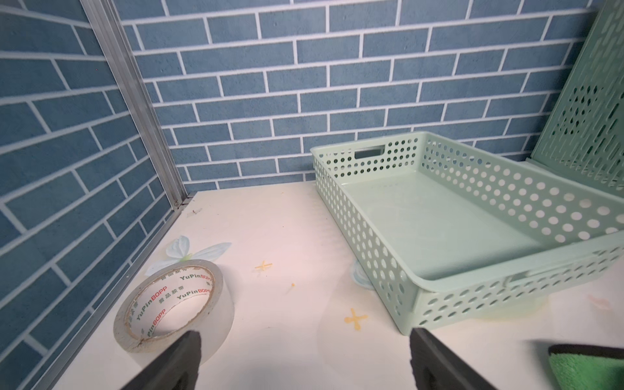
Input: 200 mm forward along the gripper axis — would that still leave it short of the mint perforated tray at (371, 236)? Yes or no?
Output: no
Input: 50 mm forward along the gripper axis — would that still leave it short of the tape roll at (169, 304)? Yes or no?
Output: yes
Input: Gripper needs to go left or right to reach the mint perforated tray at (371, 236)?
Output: right
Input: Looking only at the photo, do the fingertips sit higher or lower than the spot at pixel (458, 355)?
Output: higher
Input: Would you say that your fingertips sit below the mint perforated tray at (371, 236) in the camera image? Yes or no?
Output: yes
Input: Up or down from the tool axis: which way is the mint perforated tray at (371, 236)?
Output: down
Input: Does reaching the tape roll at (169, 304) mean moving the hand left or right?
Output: left
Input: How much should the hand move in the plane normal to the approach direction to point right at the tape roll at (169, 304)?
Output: 161 mm left, then 126 mm down
